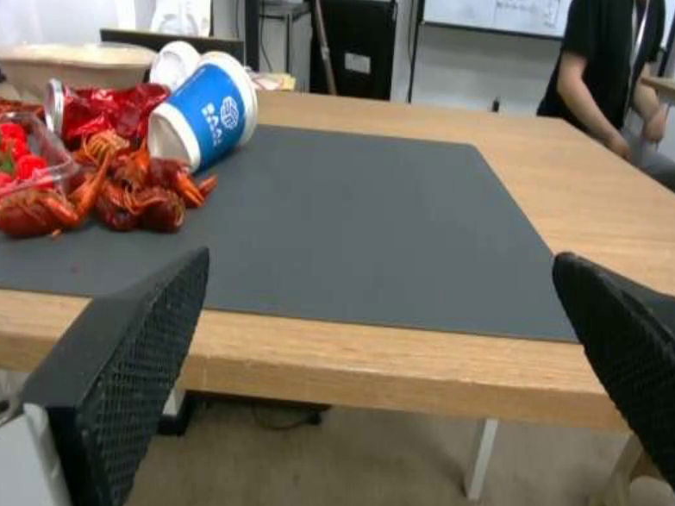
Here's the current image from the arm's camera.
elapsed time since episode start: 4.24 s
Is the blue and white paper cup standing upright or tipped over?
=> It's tipped over, leaning on its side.
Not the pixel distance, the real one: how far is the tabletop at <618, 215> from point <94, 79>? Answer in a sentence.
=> It's about 60.9 cm.
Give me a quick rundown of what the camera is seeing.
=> A wooden table with a dark grey mat on it, seen between two black textured gripper fingers. Crayfish, a crumpled red can, a blue and white paper cup and a clear container of red items are piled on the left side. Behind the table there's a seated person in dark clothes and part of a whiteboard.
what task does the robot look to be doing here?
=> Probably clearing food leftovers and trash off the table.
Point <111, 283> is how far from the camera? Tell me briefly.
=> Roughly 28.8 cm from the viewpoint.
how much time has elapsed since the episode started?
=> 4.24 s
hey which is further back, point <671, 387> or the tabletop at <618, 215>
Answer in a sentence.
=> The tabletop at <618, 215> is the farther one.
